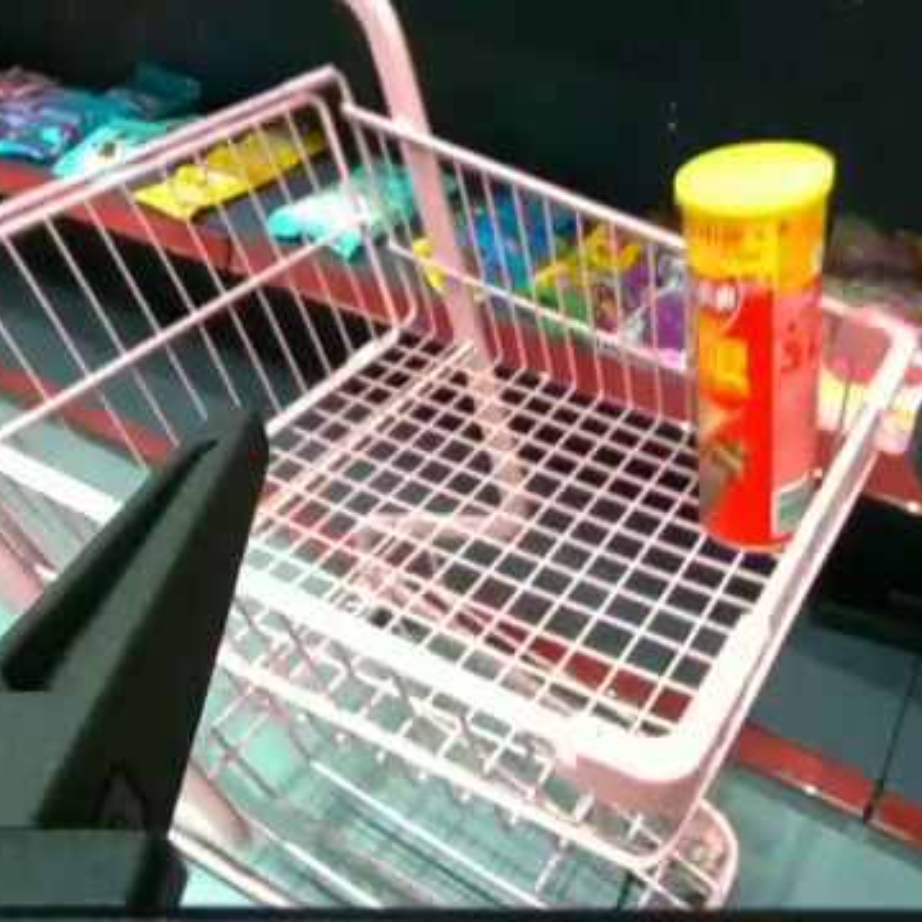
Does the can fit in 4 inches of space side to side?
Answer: yes
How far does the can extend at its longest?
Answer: roughly 8.5 inches
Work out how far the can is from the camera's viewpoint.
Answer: roughly 15.8 inches
